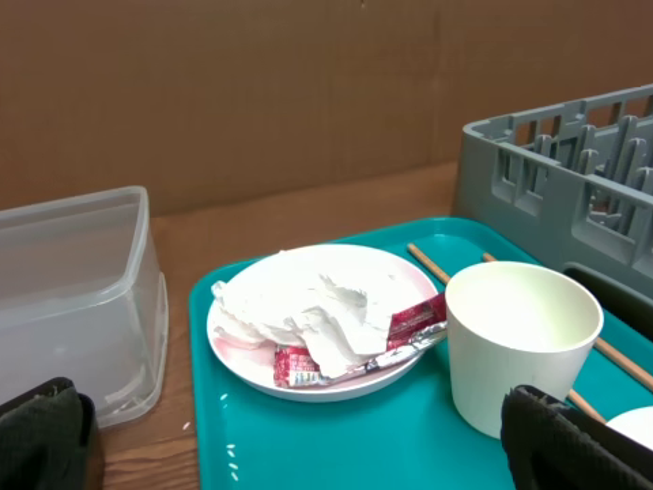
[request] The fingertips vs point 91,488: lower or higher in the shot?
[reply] Higher.
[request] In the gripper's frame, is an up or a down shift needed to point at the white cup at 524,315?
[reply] Down.
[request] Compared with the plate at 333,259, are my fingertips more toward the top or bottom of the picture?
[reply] Bottom.
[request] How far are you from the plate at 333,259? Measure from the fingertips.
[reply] 342 millimetres.
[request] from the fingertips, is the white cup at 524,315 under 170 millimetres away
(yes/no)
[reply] No.
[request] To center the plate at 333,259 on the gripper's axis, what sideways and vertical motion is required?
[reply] Right: 39 millimetres, then down: 130 millimetres.
